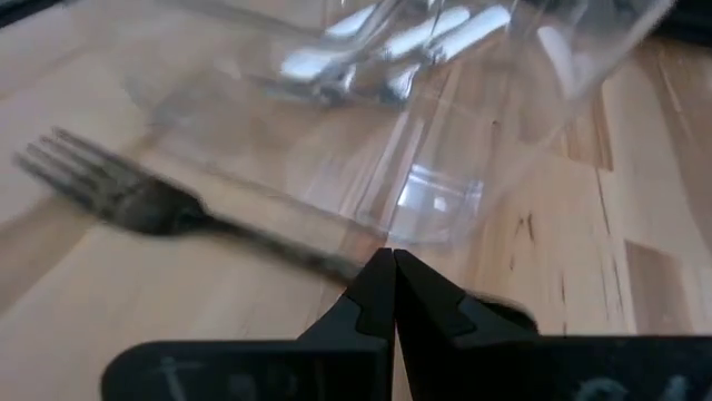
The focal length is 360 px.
[request] Depth of the spot at [465, 252] from the viewer in centimeters?
[reply] 13.2 cm
[request] closest to cam between the spot at [691, 54] and the spot at [591, 108]?
[reply] the spot at [591, 108]
[request] The spot at [411, 256] is it farther from camera than the spot at [512, 304]?
[reply] no
[request] Estimate depth: the spot at [112, 258]. Report lengths in centimeters.
[reply] 11.6 cm
